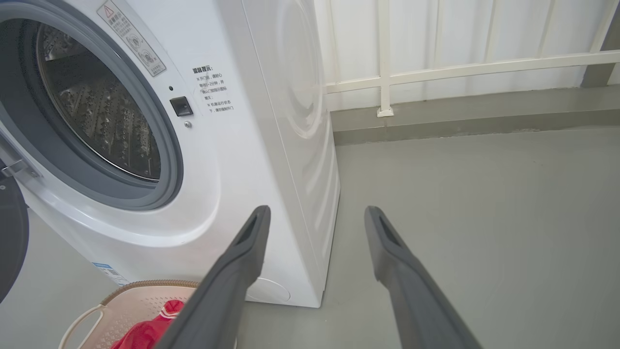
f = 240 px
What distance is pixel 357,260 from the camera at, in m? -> 0.548 meters
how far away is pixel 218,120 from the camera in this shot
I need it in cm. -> 24.7 centimeters
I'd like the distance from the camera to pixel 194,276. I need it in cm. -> 46.1 centimeters
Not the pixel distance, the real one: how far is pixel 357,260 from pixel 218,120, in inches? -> 17.6 inches
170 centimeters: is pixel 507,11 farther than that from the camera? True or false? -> false
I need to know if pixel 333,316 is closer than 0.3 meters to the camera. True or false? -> false
